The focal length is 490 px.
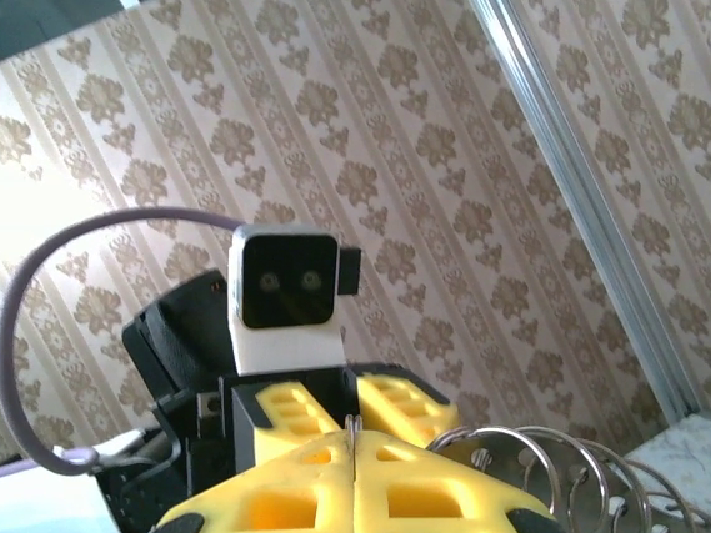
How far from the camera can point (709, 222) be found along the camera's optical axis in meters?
0.624

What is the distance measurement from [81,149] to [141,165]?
0.086m

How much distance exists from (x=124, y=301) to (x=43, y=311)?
112 millimetres

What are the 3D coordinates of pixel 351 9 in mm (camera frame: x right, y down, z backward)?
(-6, -400, -756)

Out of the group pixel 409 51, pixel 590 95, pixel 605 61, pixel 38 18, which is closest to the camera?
pixel 605 61

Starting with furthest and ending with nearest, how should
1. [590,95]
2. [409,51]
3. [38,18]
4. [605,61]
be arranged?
1. [38,18]
2. [409,51]
3. [590,95]
4. [605,61]

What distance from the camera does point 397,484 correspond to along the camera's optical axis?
7.0 cm

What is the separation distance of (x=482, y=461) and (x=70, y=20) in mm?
3254

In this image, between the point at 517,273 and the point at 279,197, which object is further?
the point at 517,273

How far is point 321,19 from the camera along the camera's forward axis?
2.455ft

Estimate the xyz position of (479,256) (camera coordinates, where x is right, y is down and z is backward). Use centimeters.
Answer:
(19.8, -1.6, -78.6)

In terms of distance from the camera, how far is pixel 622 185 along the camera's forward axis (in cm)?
73.0

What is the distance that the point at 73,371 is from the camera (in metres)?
0.690

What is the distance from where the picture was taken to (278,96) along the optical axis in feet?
2.422

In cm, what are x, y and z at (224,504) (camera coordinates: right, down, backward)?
(-1.8, 3.2, -6.5)

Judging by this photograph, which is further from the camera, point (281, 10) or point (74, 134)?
point (281, 10)

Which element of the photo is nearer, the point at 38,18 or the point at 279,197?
the point at 279,197

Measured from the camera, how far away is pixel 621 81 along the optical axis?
64.3cm

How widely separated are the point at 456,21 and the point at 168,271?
1.958ft

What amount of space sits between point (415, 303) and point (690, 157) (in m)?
0.409

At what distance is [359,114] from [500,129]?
9.12 inches

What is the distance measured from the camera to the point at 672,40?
55.5 centimetres

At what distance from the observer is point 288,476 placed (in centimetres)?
7.2
